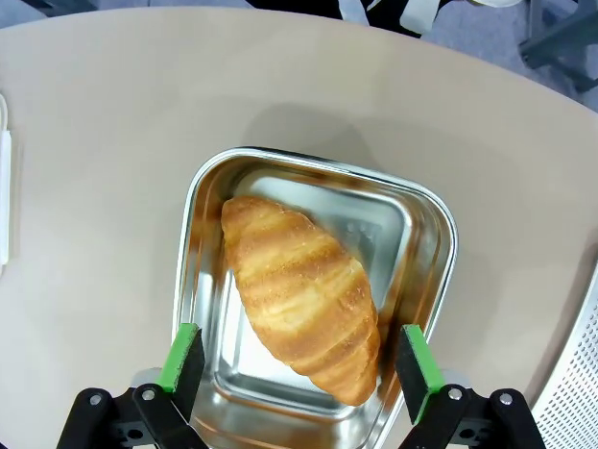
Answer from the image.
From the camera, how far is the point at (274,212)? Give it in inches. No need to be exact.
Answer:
7 in
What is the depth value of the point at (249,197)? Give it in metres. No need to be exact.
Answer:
0.19 m
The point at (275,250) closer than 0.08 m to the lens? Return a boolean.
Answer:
False
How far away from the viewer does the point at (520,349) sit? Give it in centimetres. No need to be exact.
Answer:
21 cm
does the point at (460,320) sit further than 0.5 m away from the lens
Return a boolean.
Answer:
False
